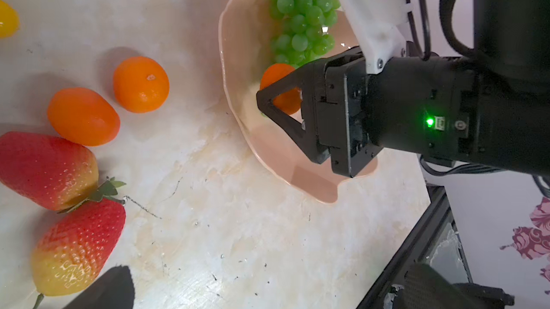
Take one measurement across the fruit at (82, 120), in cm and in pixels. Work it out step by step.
True size ≈ 3.4 cm
Opposite edges: (75, 142), (92, 91)
Apparent size = √((92 − 75)² + (142 − 91)²) = 54 px
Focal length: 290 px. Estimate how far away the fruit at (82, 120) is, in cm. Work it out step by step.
Distance = focal length × true size / apparent size = 290 × 3.4 / 54 = 18.3 cm
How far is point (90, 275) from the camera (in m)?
0.18
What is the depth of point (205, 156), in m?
0.28
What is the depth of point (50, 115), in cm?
18.2
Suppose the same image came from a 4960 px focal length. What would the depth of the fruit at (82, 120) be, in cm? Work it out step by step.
Distance = focal length × true size / apparent size = 4960 × 3.4 / 54 = 312.3 cm
